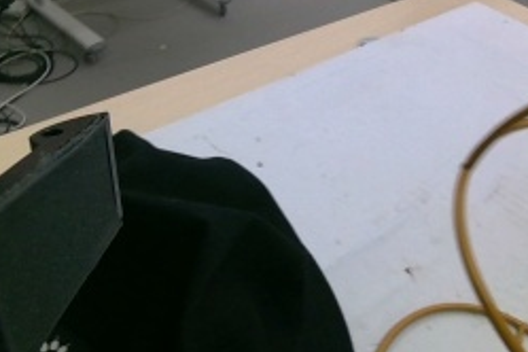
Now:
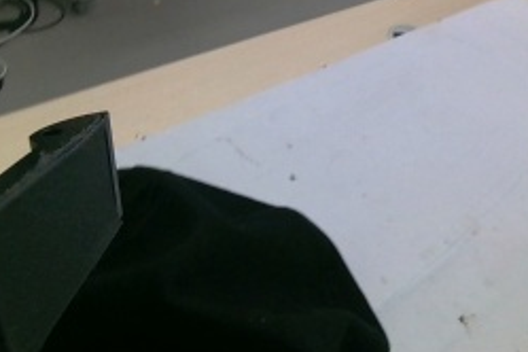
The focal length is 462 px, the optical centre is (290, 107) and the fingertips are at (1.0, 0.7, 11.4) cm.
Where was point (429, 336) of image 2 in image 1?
[377, 284]
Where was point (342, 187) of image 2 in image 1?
[303, 170]
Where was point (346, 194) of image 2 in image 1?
[307, 175]
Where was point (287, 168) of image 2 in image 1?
[255, 157]
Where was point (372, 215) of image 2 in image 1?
[329, 191]
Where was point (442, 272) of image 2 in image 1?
[392, 234]
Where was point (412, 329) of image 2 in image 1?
[362, 280]
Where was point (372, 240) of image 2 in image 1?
[328, 211]
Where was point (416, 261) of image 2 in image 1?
[369, 226]
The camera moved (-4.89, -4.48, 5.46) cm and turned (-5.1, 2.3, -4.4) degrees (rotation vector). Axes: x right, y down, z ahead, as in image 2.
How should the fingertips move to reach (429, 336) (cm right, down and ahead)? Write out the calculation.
Match in image 1: (377, 284)
Lens distortion: small
Corrected for the turn = (377, 284) rotated by (5.1, -2.3, 4.4) degrees = (344, 243)
Disparity in y = 243 - 336 = -93 px
Pixels from centre = 243 - 107 = 136 px
Depth = (focal length × move down - pixels from centre × move ahead) / disparity = (462 × (-4.48) - 136 × 5.46) / (-93) = (-2069.76 - 742.56) / (-93) = -2812.32 / (-93) = 30.2 cm
Right of the camera = (x - centre x) × depth / focal length = (429 - 290) × 30.2 / 462 = 9.1 cm
Down from the camera = (y - centre y) × depth / focal length = (336 - 107) × 30.2 / 462 = 15.0 cm
Offset = (right, down, depth) - fingertips = (9.1, 15.0, 30.2) - (1.0, 0.7, 11.4) = (8.1, 14.3, 18.8) cm
Between the fingers? no
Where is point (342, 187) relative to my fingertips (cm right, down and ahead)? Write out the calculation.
Match in image 1: (303, 170)
Lens distortion: small
Corrected for the turn = (303, 170) rotated by (5.1, -2.3, 4.4) degrees = (281, 129)
Disparity in x = 281 - 342 = -61 px
Pixels from centre = 281 - 290 = -9 px
Depth = (focal length × move right - pixels from centre × move ahead) / disparity = (462 × (-4.89) - (-9) × 5.46) / (-61) = (-2259.18 - (-49.14)) / (-61) = -2210.04 / (-61) = 36.2 cm
Right of the camera = (x - centre x) × depth / focal length = (342 - 290) × 36.2 / 462 = 4.1 cm
Down from the camera = (y - centre y) × depth / focal length = (187 - 107) × 36.2 / 462 = 6.3 cm
Offset = (right, down, depth) - fingertips = (4.1, 6.3, 36.2) - (1.0, 0.7, 11.4) = (3.1, 5.6, 24.8) cm
Between the fingers? no
